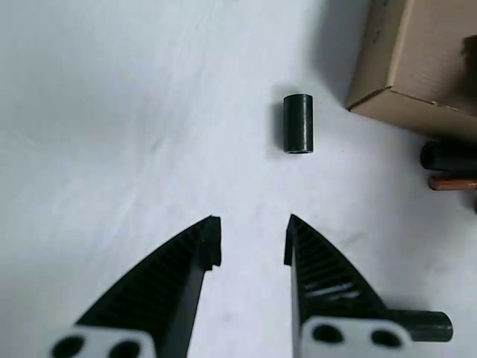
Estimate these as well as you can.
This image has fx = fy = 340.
More than 0.3 in wide: is that true of the loose black sleeve? Answer yes or no.

Yes

Whats the length of the loose black sleeve

~1.5 in

At what distance from the camera does the loose black sleeve appear?

~8.3 in

